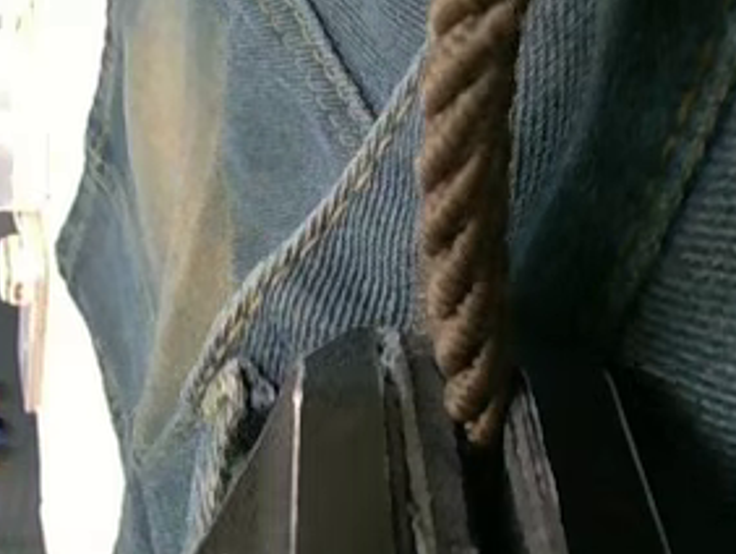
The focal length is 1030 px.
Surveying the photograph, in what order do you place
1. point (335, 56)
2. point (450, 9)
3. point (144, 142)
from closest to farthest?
point (450, 9), point (335, 56), point (144, 142)

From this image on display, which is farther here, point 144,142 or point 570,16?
point 144,142

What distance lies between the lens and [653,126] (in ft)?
0.270

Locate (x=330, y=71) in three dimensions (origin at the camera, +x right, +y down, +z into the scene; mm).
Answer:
(-5, -29, 144)

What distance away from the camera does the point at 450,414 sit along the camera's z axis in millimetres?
75

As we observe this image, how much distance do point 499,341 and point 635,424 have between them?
1.2 cm

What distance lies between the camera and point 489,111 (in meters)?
0.072

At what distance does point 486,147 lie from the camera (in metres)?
0.073

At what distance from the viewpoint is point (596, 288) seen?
0.088 metres

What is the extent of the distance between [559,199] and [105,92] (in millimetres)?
268

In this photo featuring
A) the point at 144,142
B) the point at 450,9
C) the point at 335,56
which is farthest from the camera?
the point at 144,142

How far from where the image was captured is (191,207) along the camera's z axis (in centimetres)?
22.0

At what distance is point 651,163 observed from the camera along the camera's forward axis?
8.2 centimetres

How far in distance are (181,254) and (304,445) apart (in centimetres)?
16.5

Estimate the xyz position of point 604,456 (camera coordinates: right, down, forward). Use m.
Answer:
(0.016, 0.012, 0.069)

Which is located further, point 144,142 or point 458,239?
point 144,142

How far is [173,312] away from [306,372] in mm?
161

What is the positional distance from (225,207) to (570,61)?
0.370 feet

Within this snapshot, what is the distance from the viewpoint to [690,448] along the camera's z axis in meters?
0.077

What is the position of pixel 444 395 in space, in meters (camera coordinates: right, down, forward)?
(0.006, 0.009, 0.076)

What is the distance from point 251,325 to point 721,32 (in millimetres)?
76

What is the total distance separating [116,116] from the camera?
1.038ft
